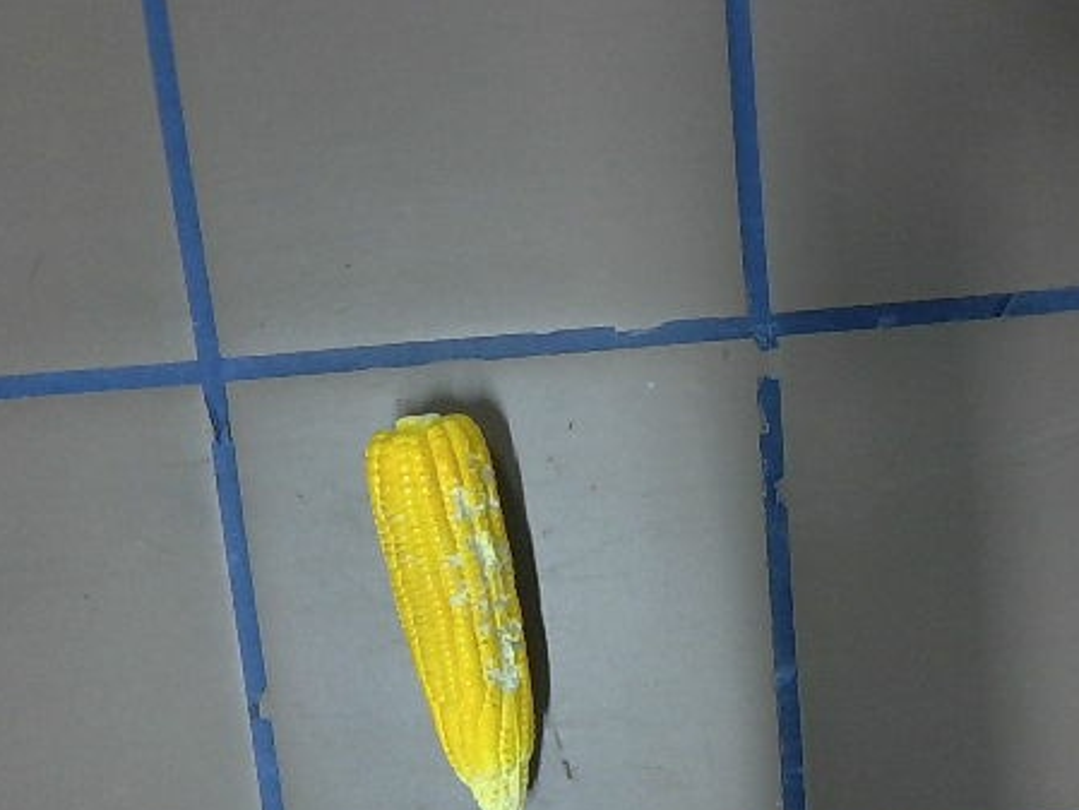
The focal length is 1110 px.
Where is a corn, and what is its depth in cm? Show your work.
Position in the image: (431, 474)
Edge pixels: (405, 634), (520, 610)
Span in pixels = √((520 − 405)² + (634 − 610)²) = 117 px
Actual span ≈ 4.8 cm
Distance = focal length × actual span / span in pixels = 1110 × 4.8 / 117 = 45.5 cm
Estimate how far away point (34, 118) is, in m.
0.465
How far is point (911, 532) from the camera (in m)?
0.485
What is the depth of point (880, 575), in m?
0.489
